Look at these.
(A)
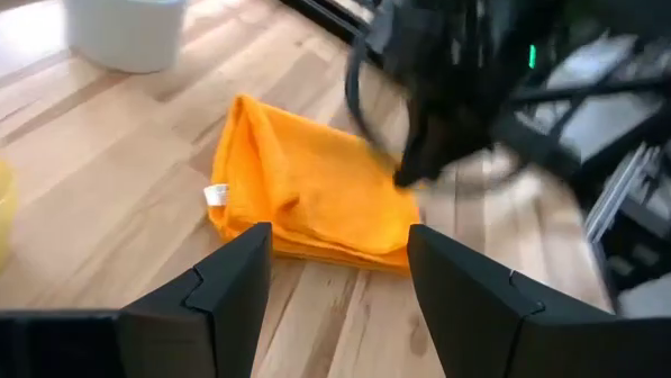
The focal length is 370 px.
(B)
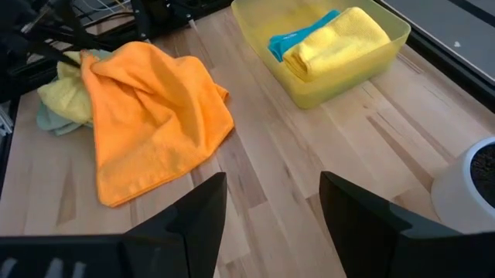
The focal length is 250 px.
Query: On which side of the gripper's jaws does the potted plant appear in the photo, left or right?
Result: Right
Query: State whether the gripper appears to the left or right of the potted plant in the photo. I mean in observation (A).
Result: Right
